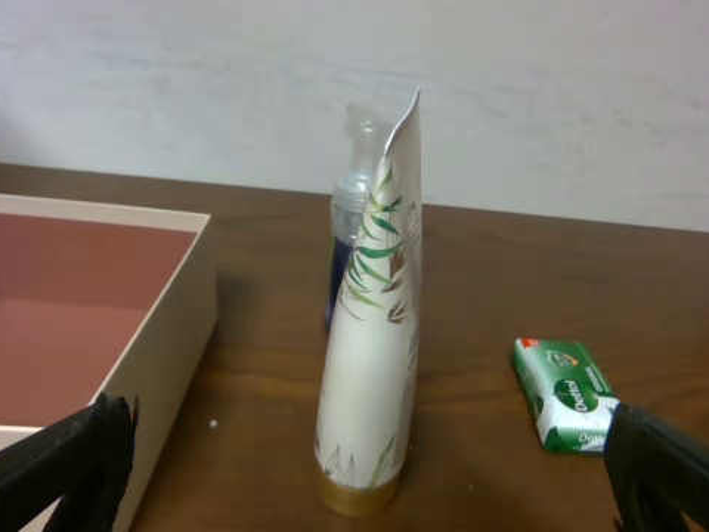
is the container located at <182, 340> closer than 400 millimeters to the camera
Yep.
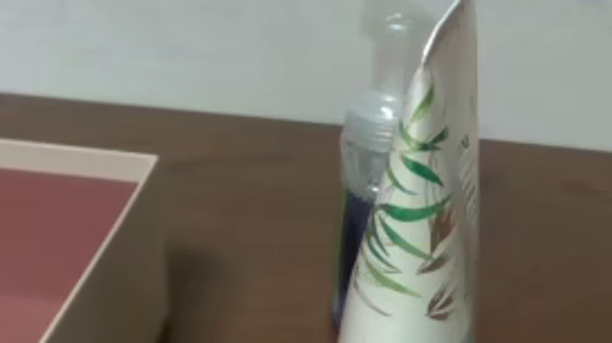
is point <590, 16> closer than 1300 millimeters to the camera
Yep.
